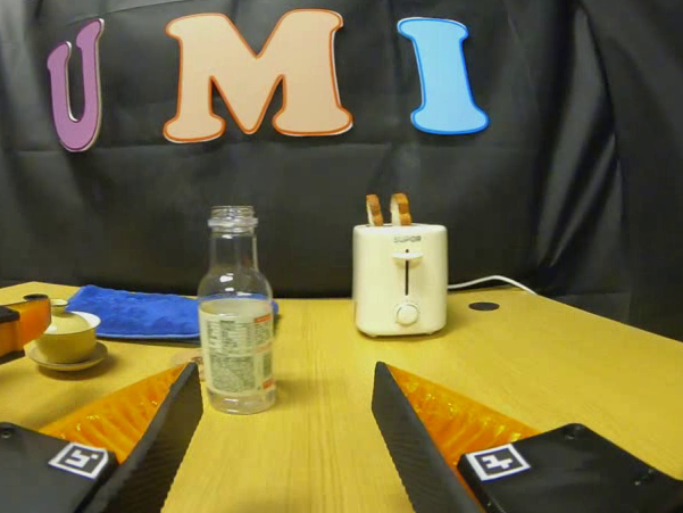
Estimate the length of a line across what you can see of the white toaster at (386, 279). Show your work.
Real size ≈ 12.1 cm
Edges: (352, 279), (446, 279)
Size in pixels = 446 − 352 = 94 px
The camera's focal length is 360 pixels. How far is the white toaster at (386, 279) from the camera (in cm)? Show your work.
Depth = focal length × real size / size in pixels = 360 × 12.1 / 94 = 46.3 cm
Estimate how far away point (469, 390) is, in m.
0.267
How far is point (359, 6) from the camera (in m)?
0.641
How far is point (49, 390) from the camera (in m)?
0.250
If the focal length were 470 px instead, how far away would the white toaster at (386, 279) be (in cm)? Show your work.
Depth = focal length × real size / size in pixels = 470 × 12.1 / 94 = 60.5 cm
